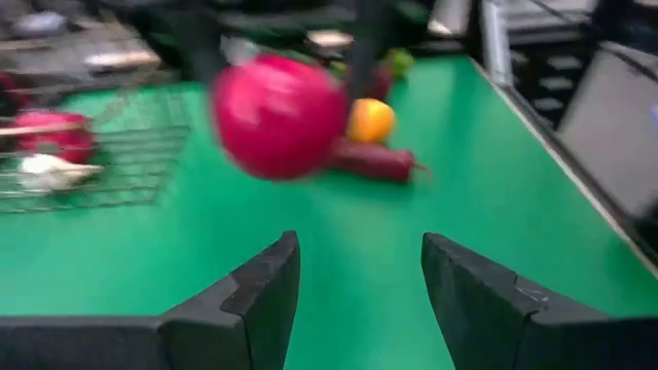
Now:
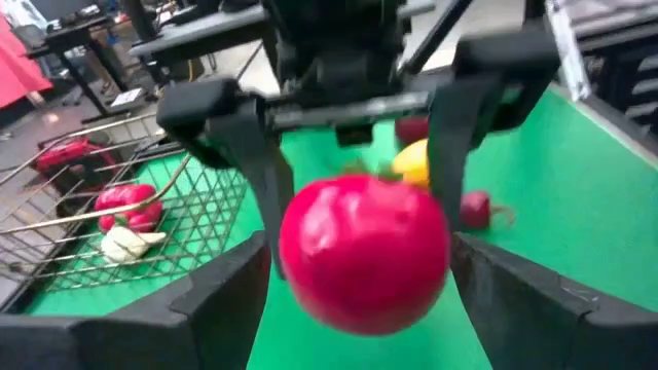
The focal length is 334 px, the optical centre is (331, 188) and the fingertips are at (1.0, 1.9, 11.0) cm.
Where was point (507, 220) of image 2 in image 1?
[425, 178]
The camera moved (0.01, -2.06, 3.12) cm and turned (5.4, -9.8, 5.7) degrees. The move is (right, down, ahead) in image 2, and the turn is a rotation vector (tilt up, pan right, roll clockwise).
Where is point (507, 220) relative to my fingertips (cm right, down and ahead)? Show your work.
Same point in image 1: (425, 178)
Lens distortion: small
Corrected for the turn = (425, 178) rotated by (-5.4, 9.8, -5.7) degrees = (490, 197)
Disparity in y = 197 - 220 = -23 px
Pixels from centre = 197 - 188 = 9 px
Depth = (focal length · move down - pixels from centre · move ahead) / disparity = (334 · (-2.06) - 9 · 3.12) / (-23) = (-688.04 - 28.08) / (-23) = -716.12 / (-23) = 31.1 cm
Right of the camera = (x - centre x) · depth / focal length = (507 - 331) · 31.1 / 334 = 16.4 cm
Down from the camera = (y - centre y) · depth / focal length = (220 - 188) · 31.1 / 334 = 3.0 cm
Offset = (right, down, depth) - fingertips = (16.4, 3.0, 31.1) - (1.0, 1.9, 11.0) = (15.4, 1.1, 20.1) cm
Would the fingertips close on that exact spot? no
